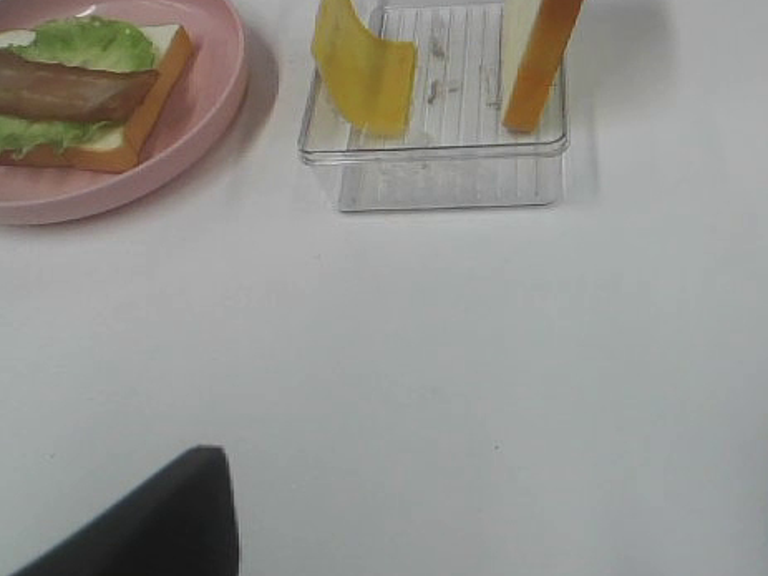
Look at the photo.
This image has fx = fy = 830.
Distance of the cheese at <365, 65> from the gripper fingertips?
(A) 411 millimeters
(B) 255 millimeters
A
